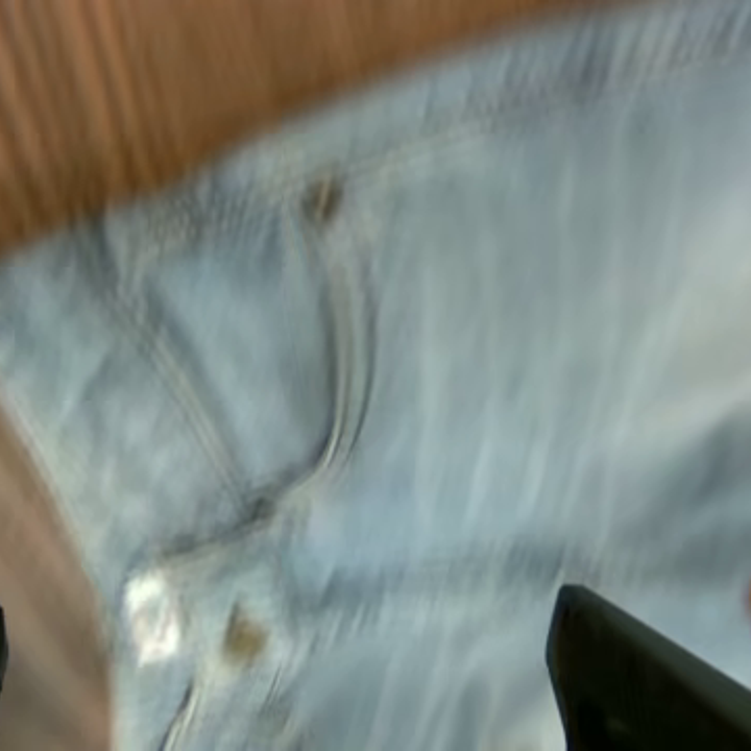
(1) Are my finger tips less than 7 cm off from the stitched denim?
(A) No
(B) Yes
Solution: (A) No
